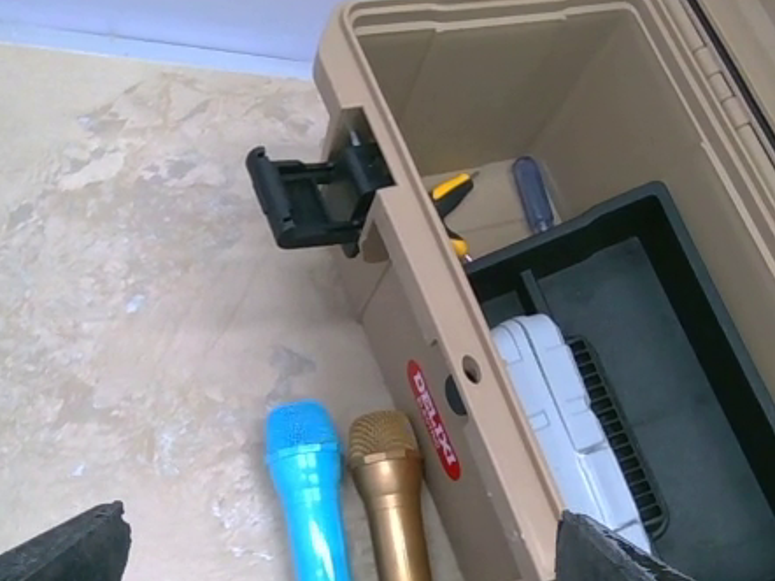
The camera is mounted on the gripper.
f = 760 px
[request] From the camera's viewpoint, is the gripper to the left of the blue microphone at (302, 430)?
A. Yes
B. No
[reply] B
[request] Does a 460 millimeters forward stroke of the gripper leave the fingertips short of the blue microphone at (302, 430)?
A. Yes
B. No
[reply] B
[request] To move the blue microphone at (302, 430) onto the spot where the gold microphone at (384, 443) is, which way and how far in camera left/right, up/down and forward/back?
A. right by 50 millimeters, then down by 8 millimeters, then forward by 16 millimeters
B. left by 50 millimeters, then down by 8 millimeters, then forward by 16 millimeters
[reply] A
